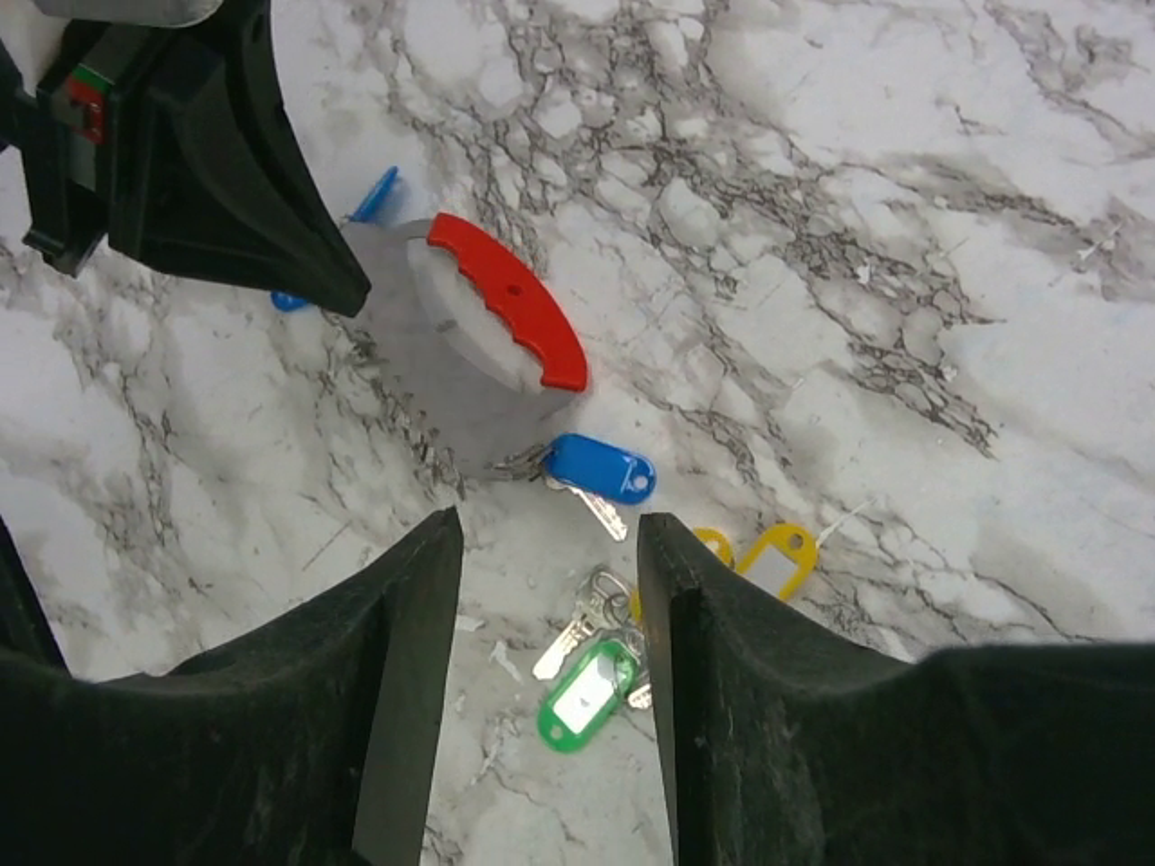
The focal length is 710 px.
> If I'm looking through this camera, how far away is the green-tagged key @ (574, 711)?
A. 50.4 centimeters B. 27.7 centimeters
B
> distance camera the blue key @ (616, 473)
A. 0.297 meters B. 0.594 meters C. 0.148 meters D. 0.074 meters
A
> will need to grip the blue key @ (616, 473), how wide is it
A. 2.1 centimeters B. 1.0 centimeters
A
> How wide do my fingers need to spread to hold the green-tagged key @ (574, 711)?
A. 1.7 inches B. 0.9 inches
B
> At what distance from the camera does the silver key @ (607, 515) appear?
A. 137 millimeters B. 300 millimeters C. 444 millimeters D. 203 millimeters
B
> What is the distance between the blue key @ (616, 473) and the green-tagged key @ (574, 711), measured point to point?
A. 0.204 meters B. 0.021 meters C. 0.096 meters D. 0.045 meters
C
